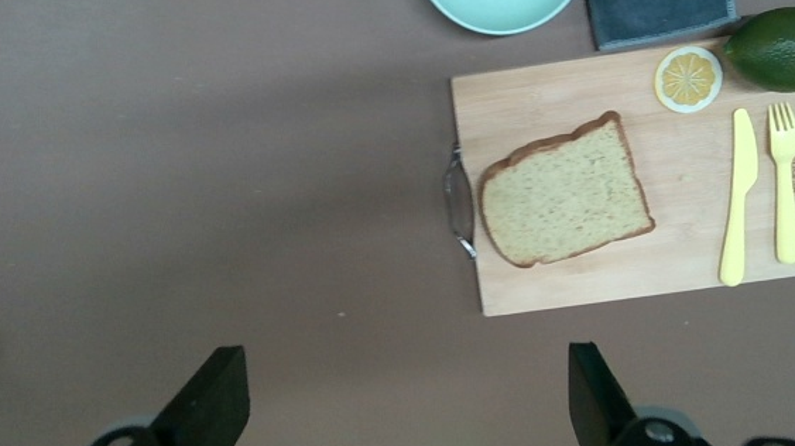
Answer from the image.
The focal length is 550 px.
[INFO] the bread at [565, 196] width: 6 inches
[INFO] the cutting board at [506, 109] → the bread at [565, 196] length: 4 inches
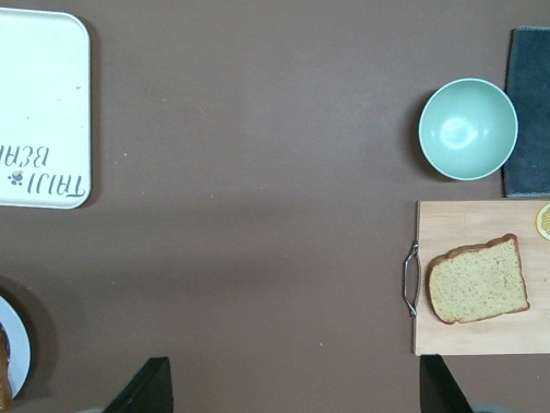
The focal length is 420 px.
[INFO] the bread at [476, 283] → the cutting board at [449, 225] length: 4 inches
